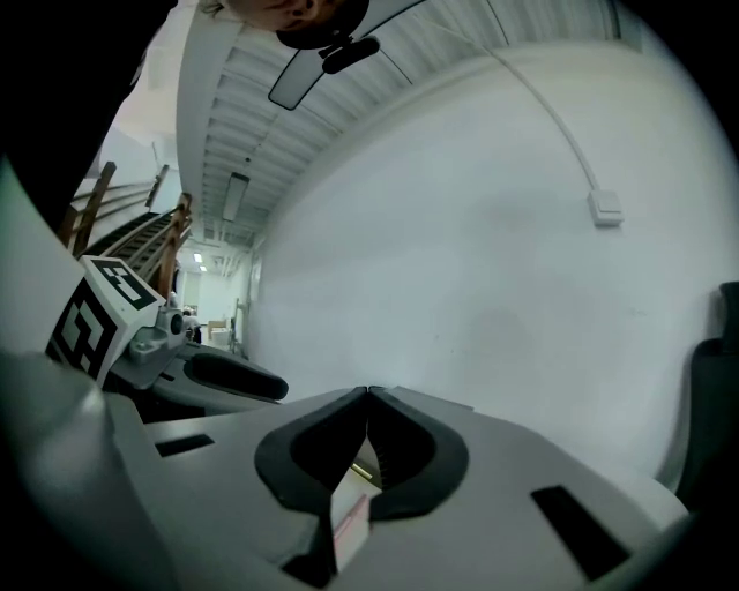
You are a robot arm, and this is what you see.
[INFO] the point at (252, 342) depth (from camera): 218.5 cm
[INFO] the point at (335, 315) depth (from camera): 91.5 cm
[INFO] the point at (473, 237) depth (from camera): 48.3 cm
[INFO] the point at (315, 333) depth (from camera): 103.1 cm
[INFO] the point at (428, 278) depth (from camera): 57.8 cm
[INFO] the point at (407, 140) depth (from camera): 70.7 cm
